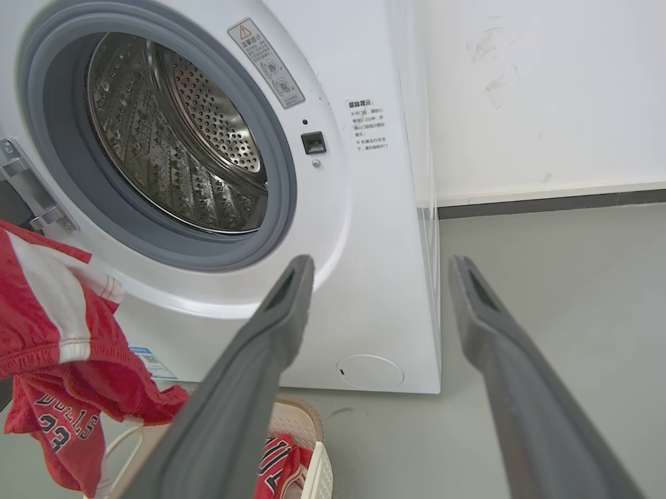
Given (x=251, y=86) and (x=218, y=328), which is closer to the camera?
(x=251, y=86)

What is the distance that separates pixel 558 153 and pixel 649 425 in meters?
0.64

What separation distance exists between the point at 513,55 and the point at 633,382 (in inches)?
27.75

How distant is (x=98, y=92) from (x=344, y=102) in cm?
39.1

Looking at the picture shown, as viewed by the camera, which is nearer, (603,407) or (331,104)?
(331,104)

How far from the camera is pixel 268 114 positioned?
355mm

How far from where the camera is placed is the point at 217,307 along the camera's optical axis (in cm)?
57.0

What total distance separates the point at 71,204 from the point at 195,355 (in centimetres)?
31.9

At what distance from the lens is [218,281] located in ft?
1.77

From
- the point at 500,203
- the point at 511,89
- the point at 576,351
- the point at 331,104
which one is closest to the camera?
the point at 331,104

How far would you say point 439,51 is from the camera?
2.478 feet

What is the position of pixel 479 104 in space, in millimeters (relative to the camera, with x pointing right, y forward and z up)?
(361, 799, 361)

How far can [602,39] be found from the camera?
2.114 ft

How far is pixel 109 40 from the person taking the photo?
17.52 inches

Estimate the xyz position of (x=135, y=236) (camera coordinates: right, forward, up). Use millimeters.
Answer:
(-284, 526, 19)

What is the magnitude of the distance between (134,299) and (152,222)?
12.6 cm

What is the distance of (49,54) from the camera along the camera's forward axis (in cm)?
37.5

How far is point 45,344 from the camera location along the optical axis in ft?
0.85

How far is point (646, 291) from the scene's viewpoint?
2.053 ft

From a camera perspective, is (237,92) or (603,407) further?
(603,407)

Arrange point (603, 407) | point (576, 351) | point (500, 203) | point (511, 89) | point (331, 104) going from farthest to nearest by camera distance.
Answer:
point (500, 203), point (511, 89), point (576, 351), point (603, 407), point (331, 104)

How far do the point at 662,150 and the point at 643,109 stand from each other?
0.427 ft

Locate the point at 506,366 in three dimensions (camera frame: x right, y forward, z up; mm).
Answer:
(37, 69, -25)
